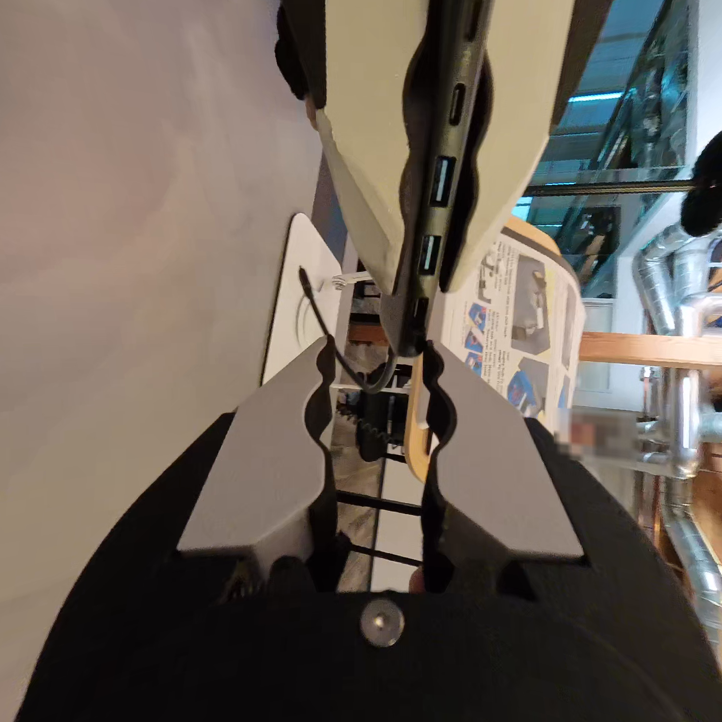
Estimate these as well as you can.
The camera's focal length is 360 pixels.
How far is the table at pixel (419, 449) from me, looking through this camera in cm? Answer: approx. 36.2 centimetres
i need the depth for the spot at (135, 541)
Use cm. Answer: approx. 6.4 centimetres
The spot at (170, 33) is it farther from camera than the spot at (660, 293)? Reply YES or NO. Answer: NO
For this image, determine the depth of the spot at (483, 348). Use cm. Answer: approx. 40.9 centimetres
